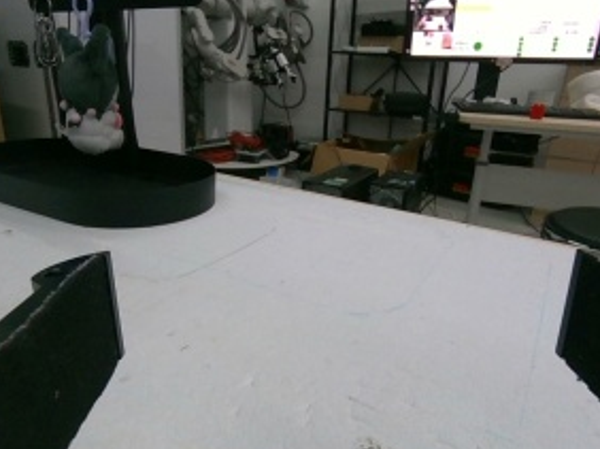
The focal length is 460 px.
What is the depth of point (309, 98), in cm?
331.7
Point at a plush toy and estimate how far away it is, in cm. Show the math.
Pixel: (88, 71)
Edge pixels: (85, 45), (95, 153)
Apparent size = √((95 − 85)² + (153 − 45)²) = 108 px
Real size ≈ 10.7 cm
Distance from the camera = focal length × real size / apparent size = 460 × 10.7 / 108 = 45.6 cm
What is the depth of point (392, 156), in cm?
247.2
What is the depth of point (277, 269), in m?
0.31
